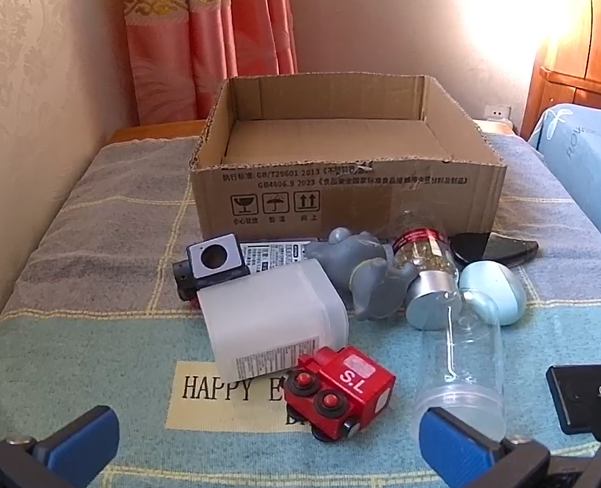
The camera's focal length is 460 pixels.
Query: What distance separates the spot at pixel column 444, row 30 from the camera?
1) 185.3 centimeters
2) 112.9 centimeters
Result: 2) 112.9 centimeters
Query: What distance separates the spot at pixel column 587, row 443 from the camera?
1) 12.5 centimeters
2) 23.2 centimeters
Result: 2) 23.2 centimeters
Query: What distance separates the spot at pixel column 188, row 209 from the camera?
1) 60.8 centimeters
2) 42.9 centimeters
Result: 2) 42.9 centimeters
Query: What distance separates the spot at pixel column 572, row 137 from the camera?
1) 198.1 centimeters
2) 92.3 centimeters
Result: 2) 92.3 centimeters
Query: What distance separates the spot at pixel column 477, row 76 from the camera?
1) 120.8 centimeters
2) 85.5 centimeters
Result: 1) 120.8 centimeters
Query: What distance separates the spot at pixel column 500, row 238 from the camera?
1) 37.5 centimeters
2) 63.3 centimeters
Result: 1) 37.5 centimeters
